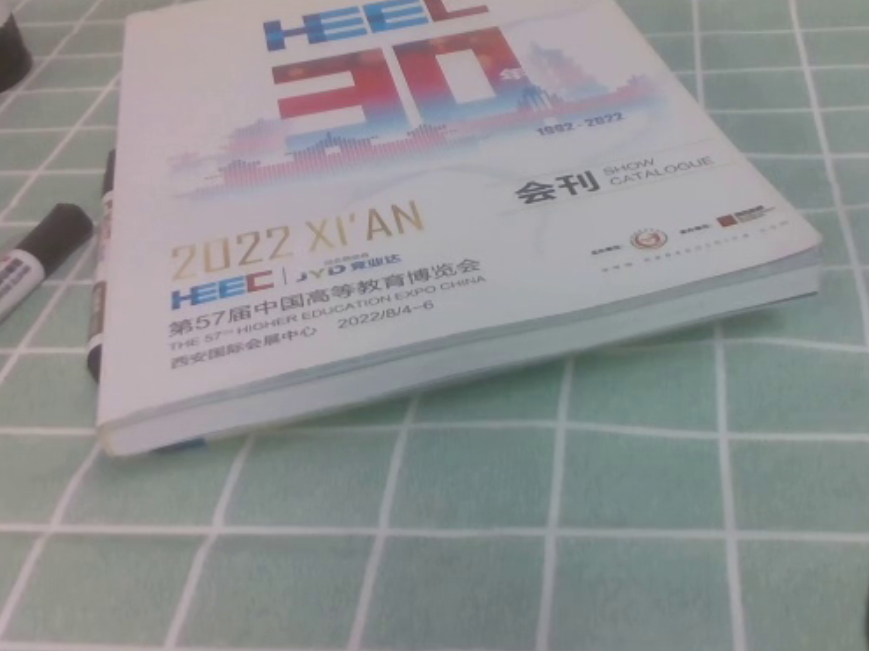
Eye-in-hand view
Quick check: width of the black cap at 62,230?

1.6 cm, roughly.

What depth would a depth sensor at the camera report for the black cap at 62,230?

It's 39.0 cm away.

